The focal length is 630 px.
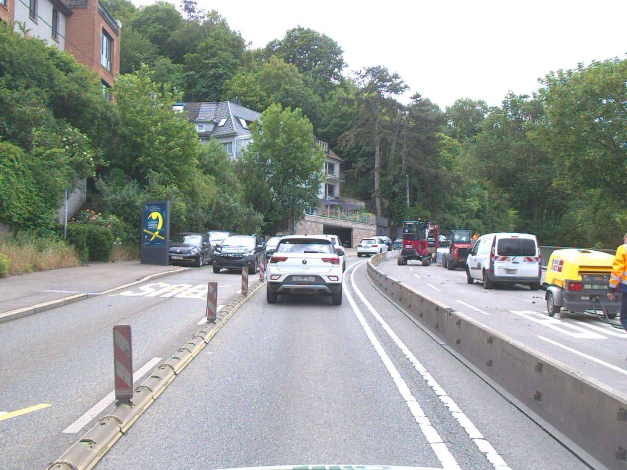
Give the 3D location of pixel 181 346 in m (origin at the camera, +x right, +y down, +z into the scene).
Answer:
(-1.81, 1.46, 8.69)

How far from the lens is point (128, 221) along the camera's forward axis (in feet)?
98.1

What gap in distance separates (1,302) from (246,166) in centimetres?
4902

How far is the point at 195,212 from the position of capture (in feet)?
118

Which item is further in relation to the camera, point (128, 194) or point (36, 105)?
point (128, 194)

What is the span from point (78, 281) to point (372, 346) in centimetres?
1149

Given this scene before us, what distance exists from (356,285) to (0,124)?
14245 mm

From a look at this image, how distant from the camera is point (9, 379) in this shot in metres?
6.52

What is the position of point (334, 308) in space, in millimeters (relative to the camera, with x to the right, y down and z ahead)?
(454, 1542, 14013)

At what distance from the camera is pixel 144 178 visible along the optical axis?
33.2 metres

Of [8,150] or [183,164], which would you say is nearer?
[8,150]

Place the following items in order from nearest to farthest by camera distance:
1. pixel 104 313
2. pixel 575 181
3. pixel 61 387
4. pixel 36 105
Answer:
pixel 61 387 → pixel 104 313 → pixel 36 105 → pixel 575 181

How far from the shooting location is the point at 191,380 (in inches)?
271

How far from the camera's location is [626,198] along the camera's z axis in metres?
23.9

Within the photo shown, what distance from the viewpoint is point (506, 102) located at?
185ft

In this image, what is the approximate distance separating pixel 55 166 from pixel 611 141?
72.3ft

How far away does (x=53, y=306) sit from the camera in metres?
12.2

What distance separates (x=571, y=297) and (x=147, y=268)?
16.1m

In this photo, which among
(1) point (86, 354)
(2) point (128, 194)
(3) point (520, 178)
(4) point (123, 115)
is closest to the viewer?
(1) point (86, 354)

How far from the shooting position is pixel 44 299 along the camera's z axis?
12921 mm

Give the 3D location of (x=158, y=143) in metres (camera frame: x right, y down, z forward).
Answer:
(-7.80, -4.39, 31.68)

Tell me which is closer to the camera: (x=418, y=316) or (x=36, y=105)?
(x=418, y=316)

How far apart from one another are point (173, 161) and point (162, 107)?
134 inches
